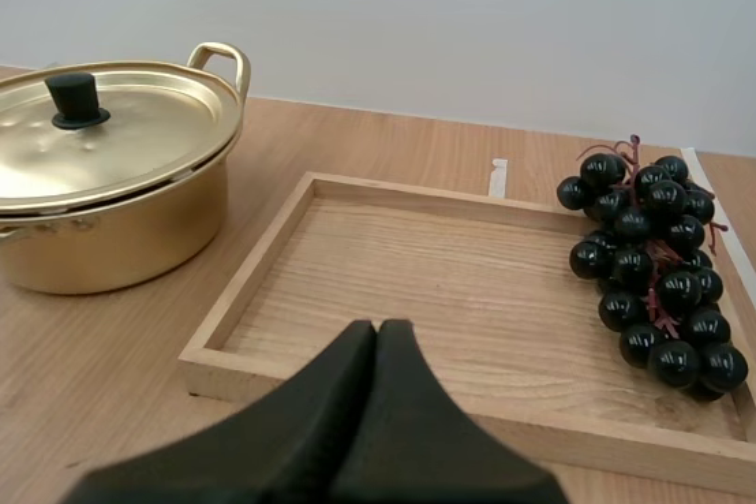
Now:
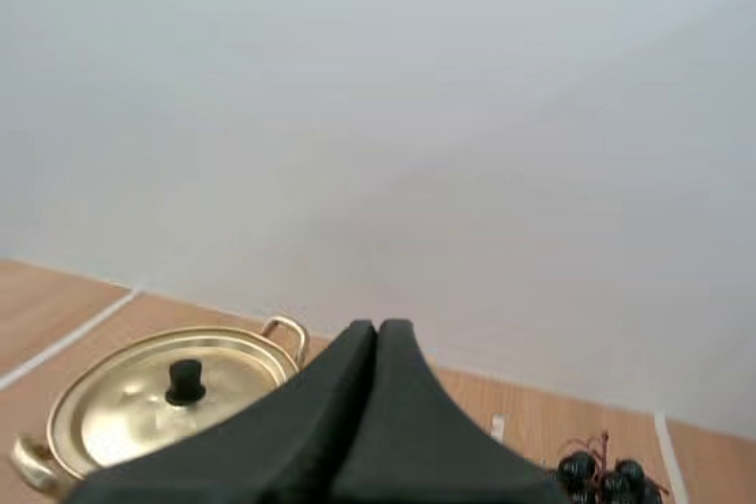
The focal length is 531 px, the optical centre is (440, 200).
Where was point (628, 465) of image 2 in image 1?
[669, 160]
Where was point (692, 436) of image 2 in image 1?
[727, 164]
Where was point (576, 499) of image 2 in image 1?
[605, 203]
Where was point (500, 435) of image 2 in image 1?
[502, 176]
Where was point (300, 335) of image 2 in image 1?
[238, 60]
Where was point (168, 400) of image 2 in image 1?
[56, 125]
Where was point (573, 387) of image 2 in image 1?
[586, 124]
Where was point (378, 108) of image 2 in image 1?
out of view
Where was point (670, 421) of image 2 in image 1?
[700, 152]
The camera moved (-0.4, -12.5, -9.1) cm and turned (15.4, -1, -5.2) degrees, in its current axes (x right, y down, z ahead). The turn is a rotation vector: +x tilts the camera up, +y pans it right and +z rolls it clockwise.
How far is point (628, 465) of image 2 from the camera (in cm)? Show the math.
Match in image 1: (669, 160)
Lens distortion: small
With the camera's turn undone = (669, 160) rotated by (-15.4, 1, 5.2) degrees = (681, 326)
Shift in y = 326 - 465 = -139 px
Pixels from centre = 326 - 200 = 126 px
Depth = (focal length * move down - pixels from centre * move ahead) / shift = (531 * (-12.5) - 126 * (-9.1)) / (-139) = (-6637.5 - (-1146.6)) / (-139) = -5490.9 / (-139) = 39.5 cm
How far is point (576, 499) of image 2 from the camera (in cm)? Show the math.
Match in image 1: (605, 203)
Lens distortion: small
With the camera's turn undone = (605, 203) rotated by (-15.4, 1, 5.2) degrees = (615, 366)
Shift in y = 366 - 499 = -133 px
Pixels from centre = 366 - 200 = 166 px
Depth = (focal length * move down - pixels from centre * move ahead) / shift = (531 * (-12.5) - 166 * (-9.1)) / (-133) = (-6637.5 - (-1510.6)) / (-133) = -5126.9 / (-133) = 38.5 cm
